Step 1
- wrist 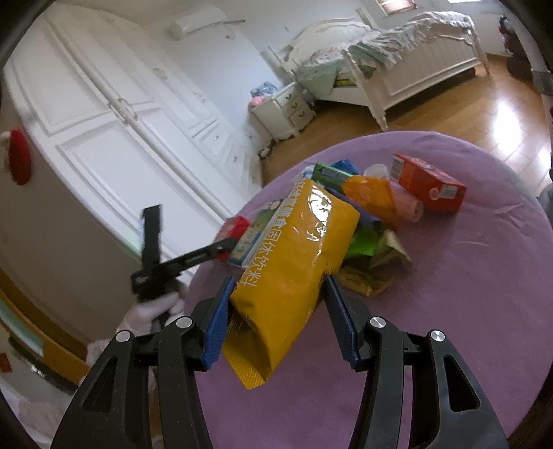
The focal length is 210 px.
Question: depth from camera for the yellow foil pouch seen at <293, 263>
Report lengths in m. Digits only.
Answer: 0.11

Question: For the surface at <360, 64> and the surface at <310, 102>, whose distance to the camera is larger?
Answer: surface at <310, 102>

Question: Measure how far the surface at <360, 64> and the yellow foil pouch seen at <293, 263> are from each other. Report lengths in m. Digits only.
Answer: 1.70

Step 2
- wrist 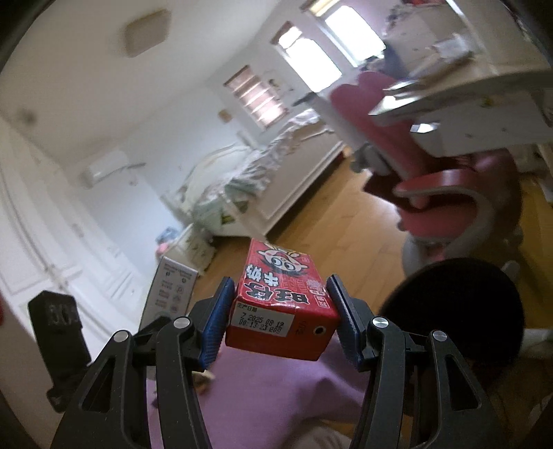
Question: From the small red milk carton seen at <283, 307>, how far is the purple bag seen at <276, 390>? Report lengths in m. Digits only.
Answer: 0.24

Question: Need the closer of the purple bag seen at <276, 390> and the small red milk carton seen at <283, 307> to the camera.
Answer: small red milk carton

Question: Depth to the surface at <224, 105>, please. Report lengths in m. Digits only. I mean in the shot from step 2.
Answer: 3.98

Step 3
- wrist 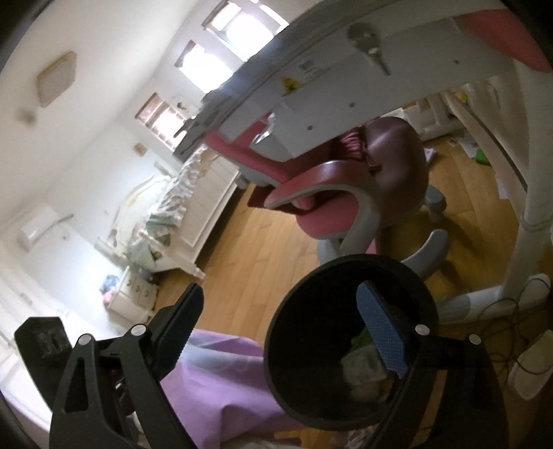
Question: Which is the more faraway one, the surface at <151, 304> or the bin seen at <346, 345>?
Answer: surface at <151, 304>

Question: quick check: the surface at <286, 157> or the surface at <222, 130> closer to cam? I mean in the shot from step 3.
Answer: surface at <222, 130>

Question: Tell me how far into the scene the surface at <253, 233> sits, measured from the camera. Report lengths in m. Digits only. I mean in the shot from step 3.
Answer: 1.73

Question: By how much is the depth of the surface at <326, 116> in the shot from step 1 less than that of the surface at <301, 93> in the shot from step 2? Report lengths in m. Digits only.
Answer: 1.19

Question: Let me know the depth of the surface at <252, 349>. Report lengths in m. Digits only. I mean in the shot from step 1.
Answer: 0.10

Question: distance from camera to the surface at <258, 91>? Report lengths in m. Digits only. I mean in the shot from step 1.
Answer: 2.57

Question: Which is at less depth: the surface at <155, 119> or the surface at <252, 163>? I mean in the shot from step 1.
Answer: surface at <155, 119>

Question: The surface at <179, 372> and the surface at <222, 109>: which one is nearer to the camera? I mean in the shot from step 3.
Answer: surface at <222, 109>

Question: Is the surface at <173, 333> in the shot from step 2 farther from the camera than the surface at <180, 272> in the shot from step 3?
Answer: no

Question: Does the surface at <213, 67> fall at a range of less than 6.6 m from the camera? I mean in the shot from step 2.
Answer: yes

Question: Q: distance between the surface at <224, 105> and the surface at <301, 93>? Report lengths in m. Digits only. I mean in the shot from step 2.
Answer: 1.67

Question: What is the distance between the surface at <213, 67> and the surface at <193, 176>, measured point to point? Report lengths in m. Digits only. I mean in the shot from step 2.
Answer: 2.37

